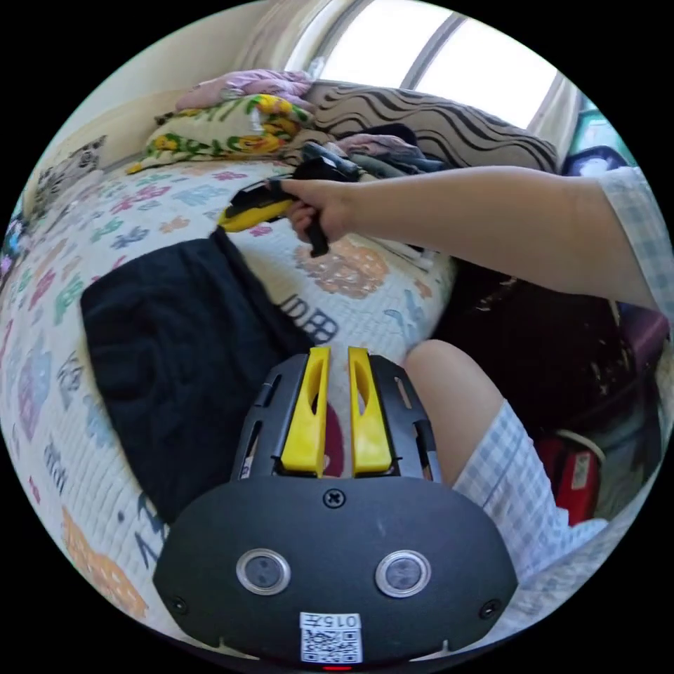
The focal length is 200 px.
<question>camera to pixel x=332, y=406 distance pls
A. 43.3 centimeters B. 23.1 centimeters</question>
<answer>B.</answer>
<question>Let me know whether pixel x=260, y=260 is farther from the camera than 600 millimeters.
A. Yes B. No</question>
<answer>B.</answer>
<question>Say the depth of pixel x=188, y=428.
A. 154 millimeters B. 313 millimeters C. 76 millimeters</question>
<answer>A.</answer>
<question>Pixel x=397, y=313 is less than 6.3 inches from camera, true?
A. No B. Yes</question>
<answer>A.</answer>
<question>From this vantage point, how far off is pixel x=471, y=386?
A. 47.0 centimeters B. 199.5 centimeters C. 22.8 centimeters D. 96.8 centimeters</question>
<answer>C.</answer>
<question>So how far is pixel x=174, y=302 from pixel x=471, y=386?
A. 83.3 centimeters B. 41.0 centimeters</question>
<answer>B.</answer>
